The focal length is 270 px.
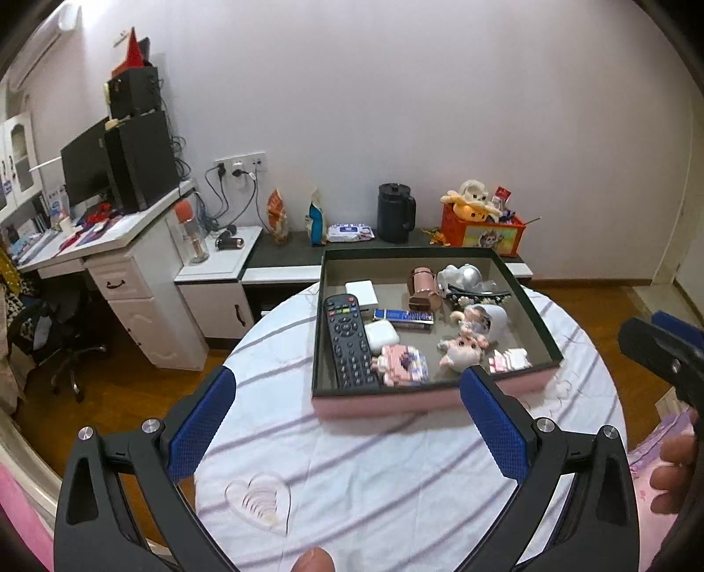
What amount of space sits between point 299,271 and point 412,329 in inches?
27.43

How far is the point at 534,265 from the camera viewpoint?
4.407 ft

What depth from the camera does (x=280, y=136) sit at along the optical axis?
96.0cm

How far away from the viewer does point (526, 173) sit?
1.008 meters

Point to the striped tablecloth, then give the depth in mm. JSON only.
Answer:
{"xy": [374, 475], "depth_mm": 210}

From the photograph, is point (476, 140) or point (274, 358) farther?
point (476, 140)

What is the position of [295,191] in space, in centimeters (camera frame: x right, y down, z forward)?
(-21.5, -42.6, 111.2)

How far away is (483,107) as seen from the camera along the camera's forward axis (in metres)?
0.843

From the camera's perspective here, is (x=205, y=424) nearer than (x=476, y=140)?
Yes

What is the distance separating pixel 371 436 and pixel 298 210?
42.52 inches

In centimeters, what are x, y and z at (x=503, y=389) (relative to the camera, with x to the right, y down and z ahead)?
(16.9, 10.7, 24.1)

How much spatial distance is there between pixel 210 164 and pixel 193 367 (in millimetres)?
929

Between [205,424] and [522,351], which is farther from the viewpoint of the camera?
[522,351]

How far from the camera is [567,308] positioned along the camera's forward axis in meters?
1.301

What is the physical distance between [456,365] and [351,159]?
0.982 m

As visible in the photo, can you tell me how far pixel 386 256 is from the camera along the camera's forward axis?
40.8cm

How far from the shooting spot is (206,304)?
39.98 inches

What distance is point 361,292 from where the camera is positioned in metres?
0.372
